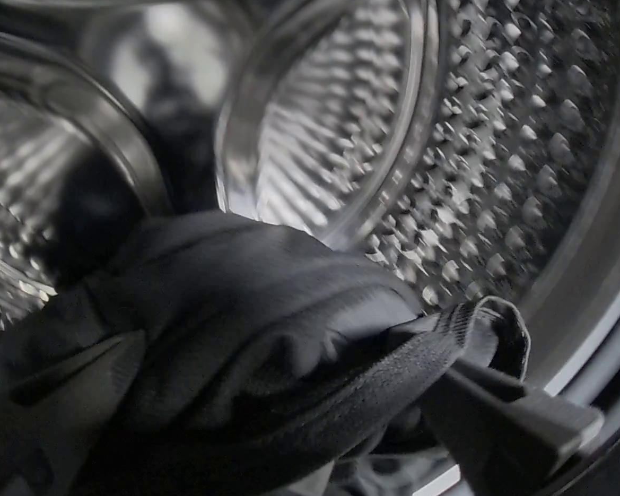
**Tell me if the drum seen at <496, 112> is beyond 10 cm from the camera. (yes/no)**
yes

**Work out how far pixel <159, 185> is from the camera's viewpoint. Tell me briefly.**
Depth: 16.6 cm.

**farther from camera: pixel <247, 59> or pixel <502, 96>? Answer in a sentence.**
Pixel <502, 96> sits farther back.

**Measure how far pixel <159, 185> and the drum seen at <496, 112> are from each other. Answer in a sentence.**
That's roughly 27.6 cm.

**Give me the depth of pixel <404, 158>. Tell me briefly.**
29.3 cm or so.

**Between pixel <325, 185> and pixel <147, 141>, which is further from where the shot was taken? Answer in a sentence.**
It's pixel <325, 185>.

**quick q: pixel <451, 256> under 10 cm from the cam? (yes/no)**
no

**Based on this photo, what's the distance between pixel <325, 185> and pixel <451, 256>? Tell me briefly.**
roughly 14.7 cm

